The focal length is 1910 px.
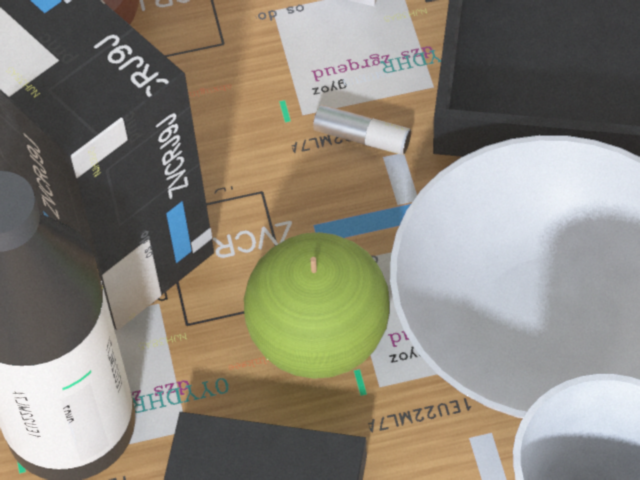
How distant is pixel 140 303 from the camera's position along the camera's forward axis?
0.951 m

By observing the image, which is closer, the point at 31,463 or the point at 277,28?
the point at 31,463

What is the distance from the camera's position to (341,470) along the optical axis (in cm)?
88.2

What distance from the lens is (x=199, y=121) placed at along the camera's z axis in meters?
1.018

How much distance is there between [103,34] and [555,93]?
10.77 inches

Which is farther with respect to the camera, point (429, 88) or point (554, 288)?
point (429, 88)

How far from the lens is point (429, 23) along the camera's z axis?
3.435 ft

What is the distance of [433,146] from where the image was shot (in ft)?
3.265

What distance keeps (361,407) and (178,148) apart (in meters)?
0.156

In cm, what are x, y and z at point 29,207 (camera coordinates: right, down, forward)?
(-11.5, -1.3, 75.9)

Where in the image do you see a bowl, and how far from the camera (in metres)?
(524, 269), 0.957 metres

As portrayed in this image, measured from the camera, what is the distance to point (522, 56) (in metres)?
1.029

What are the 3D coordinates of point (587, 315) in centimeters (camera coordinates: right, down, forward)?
(13.2, 3.7, 94.2)

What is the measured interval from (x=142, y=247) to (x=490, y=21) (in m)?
0.250

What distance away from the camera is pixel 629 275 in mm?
950

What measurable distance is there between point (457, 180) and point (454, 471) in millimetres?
145

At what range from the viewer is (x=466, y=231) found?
0.955 m

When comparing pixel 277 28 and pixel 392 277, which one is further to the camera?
pixel 277 28
